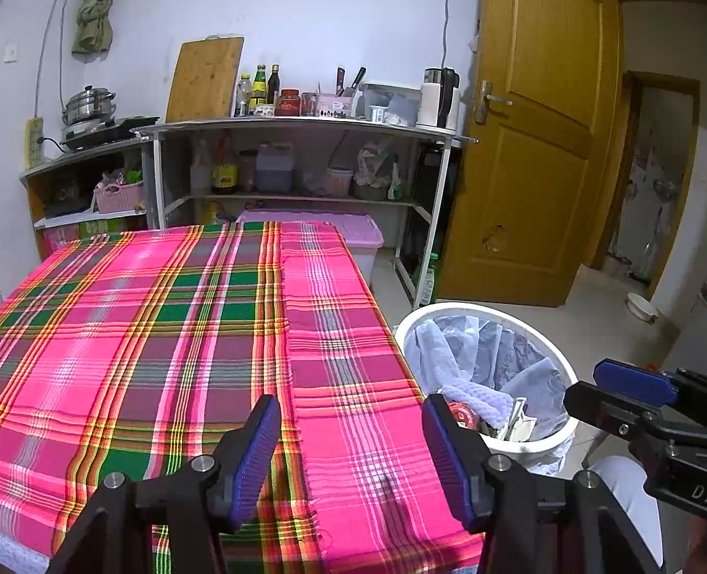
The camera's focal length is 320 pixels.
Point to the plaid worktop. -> (150,344)
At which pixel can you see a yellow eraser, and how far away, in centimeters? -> no yellow eraser in this image
